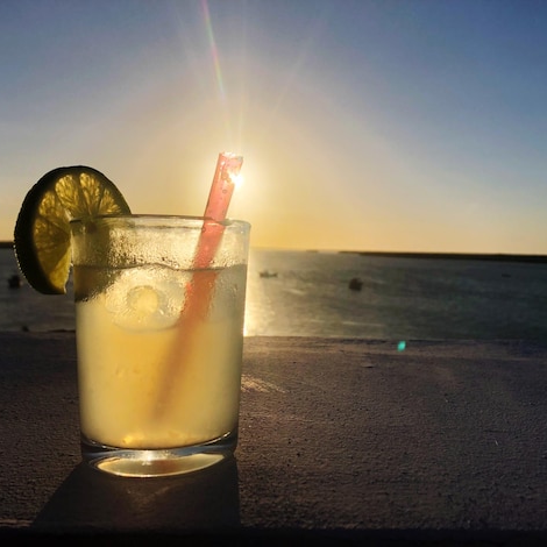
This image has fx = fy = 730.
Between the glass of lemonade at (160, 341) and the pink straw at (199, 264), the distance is 33 millimeters.
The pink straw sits 282 millimeters from the camera.
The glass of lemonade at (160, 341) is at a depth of 274 millimeters.
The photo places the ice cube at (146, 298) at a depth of 279 millimeters.
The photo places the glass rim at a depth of 270 millimeters.
